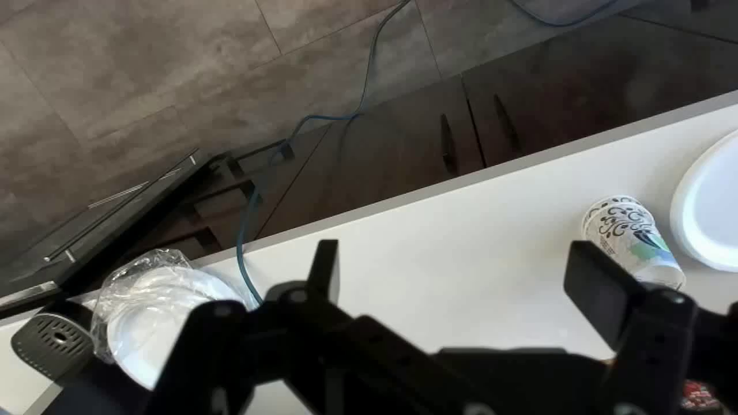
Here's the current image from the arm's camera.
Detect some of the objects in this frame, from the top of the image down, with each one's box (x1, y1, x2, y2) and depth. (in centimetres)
- white plate: [670, 131, 738, 272]; 56.1 cm
- patterned paper cup: [582, 195, 685, 289]; 52.4 cm
- clear plastic bag: [91, 249, 250, 387]; 70.5 cm
- white plate: [107, 267, 243, 390]; 71.3 cm

